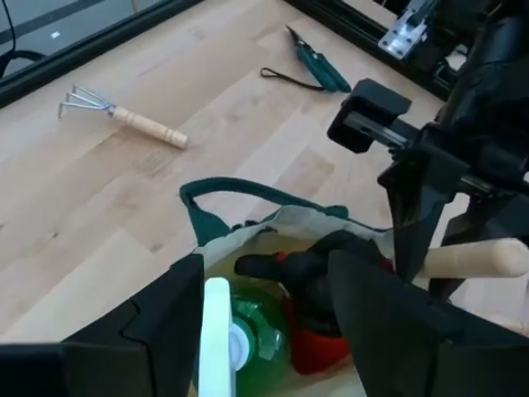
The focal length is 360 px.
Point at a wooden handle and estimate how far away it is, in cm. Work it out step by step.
Position in the image: (141, 122)
Opposite edges: (114, 112), (186, 143)
Apparent size = √((186 - 114)² + (143 - 112)²) = 78 px
Physical size ≈ 9.2 cm
Distance = focal length · physical size / apparent size = 360 · 9.2 / 78 = 42.5 cm
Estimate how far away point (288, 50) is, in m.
0.60
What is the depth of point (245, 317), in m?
0.24
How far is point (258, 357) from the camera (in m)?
0.23
